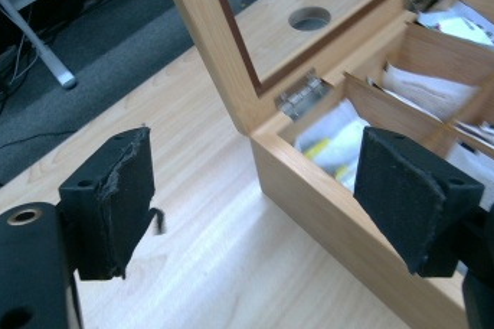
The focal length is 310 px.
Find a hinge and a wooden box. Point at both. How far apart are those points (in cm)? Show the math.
Hinge: pixel (294, 101), depth ≈ 20.5 cm
Wooden box: pixel (261, 48), depth ≈ 36.0 cm
Gap in the image plane ≈ 8.9 cm
Depth gap = 36.0 - 20.5 = 15.5 cm
Total distance = sqrt(gap in the image plane^2 + depth gap^2) = sqrt(8.9^2 + 15.5^2) = 17.9 cm
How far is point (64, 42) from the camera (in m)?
1.735
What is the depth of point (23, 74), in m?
1.618
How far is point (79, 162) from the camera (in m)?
0.312
